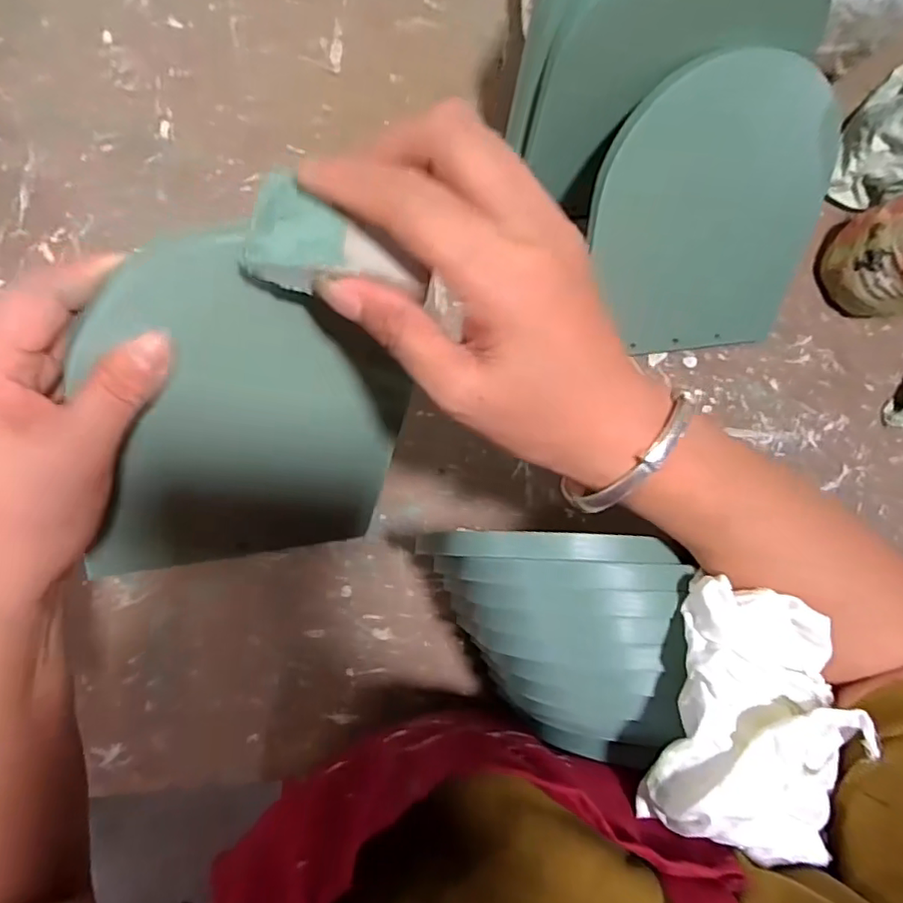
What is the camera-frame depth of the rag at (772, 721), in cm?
25.4
